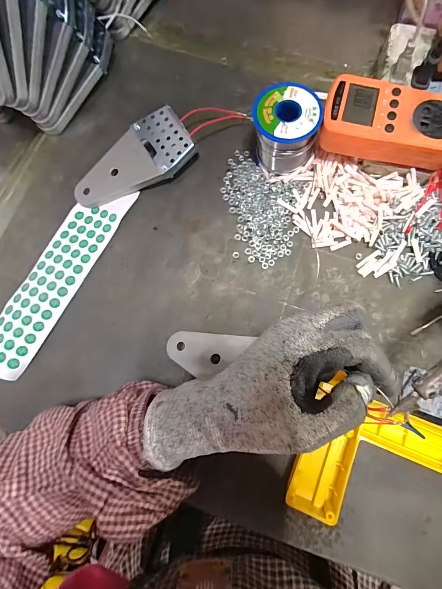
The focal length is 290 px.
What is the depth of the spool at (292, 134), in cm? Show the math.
Edges: (286, 82), (286, 174)
Real span ~ 9.6 cm
Span in the image = 174 - 82 = 92 px
Depth = focal length * real span / span in the image = 290 * 9.6 / 92 = 30.3 cm
